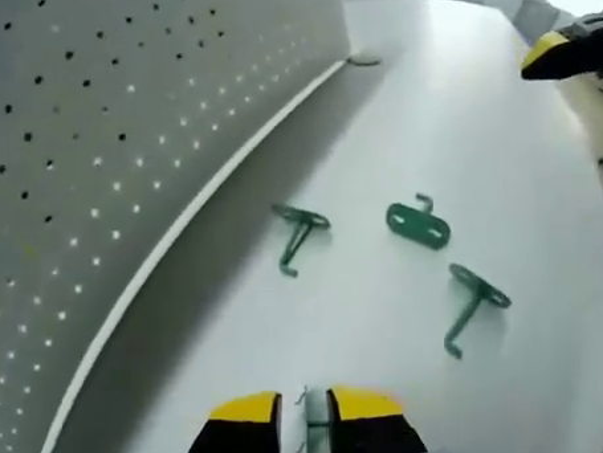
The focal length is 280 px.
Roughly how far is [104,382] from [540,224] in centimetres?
36.2

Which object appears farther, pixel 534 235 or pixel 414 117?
pixel 414 117

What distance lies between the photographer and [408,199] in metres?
0.200

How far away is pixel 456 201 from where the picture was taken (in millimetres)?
189

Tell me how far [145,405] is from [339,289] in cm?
15.6

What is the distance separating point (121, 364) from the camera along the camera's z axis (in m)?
0.163

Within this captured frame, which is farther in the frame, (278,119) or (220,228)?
(278,119)

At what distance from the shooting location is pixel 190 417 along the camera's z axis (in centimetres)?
13.3

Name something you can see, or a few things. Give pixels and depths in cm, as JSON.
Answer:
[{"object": "white table", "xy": [494, 134], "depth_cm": 23.0}, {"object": "green hook", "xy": [309, 423], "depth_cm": 12.0}, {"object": "tall white perforated panel", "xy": [70, 174], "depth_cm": 13.8}]

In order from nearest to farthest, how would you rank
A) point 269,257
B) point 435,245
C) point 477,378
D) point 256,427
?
point 256,427 < point 477,378 < point 435,245 < point 269,257

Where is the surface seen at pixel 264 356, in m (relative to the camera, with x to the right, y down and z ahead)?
(-0.022, 0.075, 0.151)

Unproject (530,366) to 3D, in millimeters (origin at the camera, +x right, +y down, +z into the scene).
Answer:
(133, 75, 106)

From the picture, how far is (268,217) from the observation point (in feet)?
0.718

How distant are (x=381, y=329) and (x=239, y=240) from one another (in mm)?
122

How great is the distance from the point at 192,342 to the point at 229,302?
0.038 meters

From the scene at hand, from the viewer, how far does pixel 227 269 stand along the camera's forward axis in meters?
0.196

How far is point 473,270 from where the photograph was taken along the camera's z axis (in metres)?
0.153

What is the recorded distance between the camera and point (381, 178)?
22.0 cm
